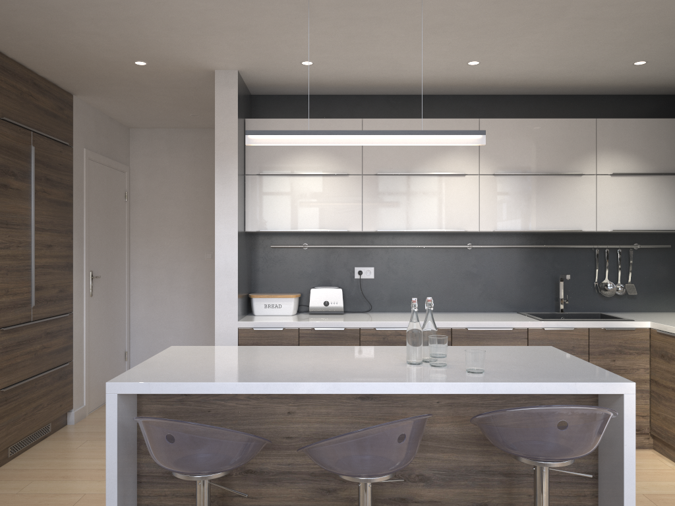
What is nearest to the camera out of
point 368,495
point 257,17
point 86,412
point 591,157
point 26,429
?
point 368,495

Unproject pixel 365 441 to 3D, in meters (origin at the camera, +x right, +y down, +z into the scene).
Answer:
(0.09, 0.58, 1.79)

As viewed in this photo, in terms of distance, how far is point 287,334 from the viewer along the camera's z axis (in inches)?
151

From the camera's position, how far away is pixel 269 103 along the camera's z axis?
443cm

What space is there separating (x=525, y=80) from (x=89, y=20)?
279 cm

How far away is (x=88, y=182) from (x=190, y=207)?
1.13 m

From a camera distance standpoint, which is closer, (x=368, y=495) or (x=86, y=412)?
(x=368, y=495)

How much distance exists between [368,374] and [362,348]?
0.58m

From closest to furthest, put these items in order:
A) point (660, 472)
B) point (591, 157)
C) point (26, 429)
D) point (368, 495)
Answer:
point (368, 495) < point (660, 472) < point (26, 429) < point (591, 157)

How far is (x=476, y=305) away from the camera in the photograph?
443cm

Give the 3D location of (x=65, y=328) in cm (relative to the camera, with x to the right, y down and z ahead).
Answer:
(-200, 56, 431)

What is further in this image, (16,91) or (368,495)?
(16,91)

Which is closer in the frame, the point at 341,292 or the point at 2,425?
the point at 2,425

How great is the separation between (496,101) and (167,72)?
94.1 inches

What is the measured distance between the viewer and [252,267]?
4429 mm

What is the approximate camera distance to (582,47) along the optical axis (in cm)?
342

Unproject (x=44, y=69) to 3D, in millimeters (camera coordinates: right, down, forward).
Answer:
(-1916, -1200, 3822)

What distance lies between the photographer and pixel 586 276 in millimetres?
4425

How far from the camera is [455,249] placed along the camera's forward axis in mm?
4427

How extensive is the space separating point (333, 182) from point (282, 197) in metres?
0.37

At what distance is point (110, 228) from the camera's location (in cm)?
515

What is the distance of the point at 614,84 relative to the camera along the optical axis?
416 cm

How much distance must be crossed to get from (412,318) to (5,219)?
2.63 m
